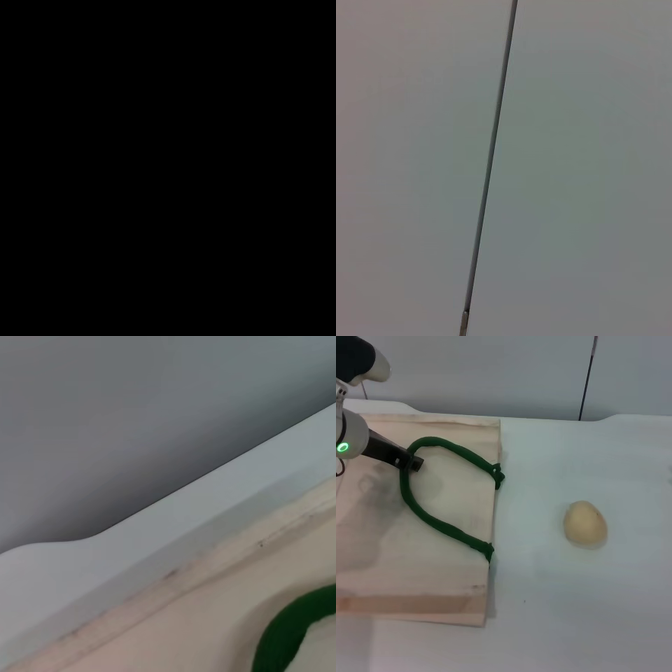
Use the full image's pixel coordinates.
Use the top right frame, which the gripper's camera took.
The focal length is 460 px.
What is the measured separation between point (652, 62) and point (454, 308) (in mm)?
227

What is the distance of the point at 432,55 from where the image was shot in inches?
14.10

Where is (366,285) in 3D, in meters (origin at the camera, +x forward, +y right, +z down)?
(0.378, -0.111, 0.096)

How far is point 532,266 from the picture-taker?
33.0 cm

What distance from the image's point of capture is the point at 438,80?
1.169 ft

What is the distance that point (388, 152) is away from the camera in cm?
37.2

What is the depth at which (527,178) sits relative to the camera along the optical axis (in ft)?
1.086

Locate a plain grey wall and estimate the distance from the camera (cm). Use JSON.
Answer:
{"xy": [609, 162], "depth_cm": 31.2}

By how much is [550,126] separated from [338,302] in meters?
0.230

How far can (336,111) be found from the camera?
0.390 metres

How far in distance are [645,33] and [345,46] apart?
24.0 centimetres

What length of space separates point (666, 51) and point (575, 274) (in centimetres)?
16.2

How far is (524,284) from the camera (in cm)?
33.2

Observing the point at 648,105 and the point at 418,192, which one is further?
the point at 418,192

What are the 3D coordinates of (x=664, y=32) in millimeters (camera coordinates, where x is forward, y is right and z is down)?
(303, 106, -89)

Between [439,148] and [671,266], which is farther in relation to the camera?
[439,148]

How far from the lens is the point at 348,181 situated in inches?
15.15
